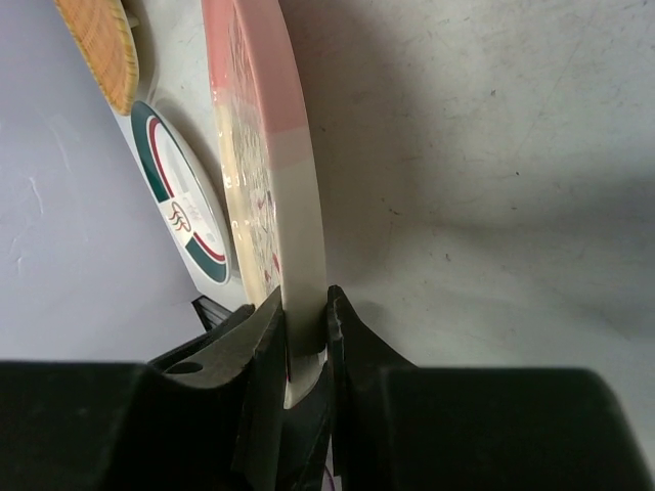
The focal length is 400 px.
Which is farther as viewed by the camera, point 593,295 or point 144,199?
point 144,199

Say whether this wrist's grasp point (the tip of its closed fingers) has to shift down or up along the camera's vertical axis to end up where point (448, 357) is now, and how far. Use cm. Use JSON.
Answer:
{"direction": "down", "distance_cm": 3.8}

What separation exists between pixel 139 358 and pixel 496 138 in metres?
0.718

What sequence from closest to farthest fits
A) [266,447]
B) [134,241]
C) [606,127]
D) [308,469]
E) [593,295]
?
[266,447] < [606,127] < [593,295] < [308,469] < [134,241]

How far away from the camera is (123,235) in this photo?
66.6cm

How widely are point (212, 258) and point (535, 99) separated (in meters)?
0.396

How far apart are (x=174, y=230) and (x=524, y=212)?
0.453 m

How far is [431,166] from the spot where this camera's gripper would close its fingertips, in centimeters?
7.0

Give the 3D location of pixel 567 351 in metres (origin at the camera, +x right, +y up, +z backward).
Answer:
(0.089, -0.037, -0.147)

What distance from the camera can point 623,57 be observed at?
0.096 meters

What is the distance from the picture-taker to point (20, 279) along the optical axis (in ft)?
1.947

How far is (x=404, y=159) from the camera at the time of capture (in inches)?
6.65

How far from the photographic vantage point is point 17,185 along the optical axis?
582 millimetres

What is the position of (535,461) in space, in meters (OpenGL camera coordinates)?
(0.015, -0.015, -0.029)

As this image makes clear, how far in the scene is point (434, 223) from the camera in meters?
0.172

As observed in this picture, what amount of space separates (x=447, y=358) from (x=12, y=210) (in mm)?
655

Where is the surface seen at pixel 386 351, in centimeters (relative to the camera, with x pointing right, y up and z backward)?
(1.3, -2.2, -8.6)

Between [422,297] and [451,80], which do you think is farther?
[422,297]

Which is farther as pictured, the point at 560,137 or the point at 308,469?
the point at 308,469

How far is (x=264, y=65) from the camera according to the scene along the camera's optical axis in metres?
0.107

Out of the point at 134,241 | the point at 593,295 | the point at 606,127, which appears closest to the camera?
the point at 606,127

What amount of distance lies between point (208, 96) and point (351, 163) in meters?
0.160

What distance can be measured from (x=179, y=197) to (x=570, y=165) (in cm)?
43.4

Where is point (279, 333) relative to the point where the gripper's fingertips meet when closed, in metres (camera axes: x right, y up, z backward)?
(-0.006, -0.005, 0.043)

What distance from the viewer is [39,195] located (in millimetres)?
598

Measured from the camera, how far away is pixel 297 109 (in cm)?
10.8

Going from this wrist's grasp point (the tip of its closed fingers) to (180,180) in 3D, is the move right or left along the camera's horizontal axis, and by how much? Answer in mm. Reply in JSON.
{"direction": "left", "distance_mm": 160}
